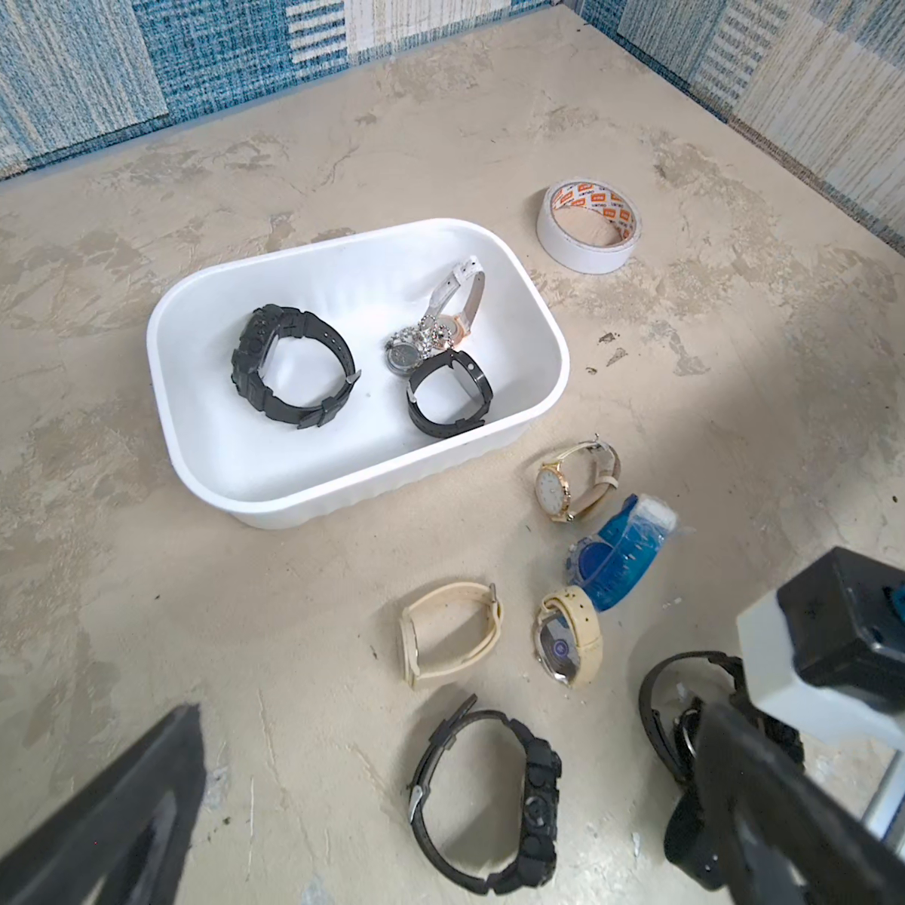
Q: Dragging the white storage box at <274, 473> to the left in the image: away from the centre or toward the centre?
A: Away from the centre
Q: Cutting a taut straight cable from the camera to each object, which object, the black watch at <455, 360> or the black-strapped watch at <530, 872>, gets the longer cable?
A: The black watch
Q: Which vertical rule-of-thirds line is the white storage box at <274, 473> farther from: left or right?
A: Right
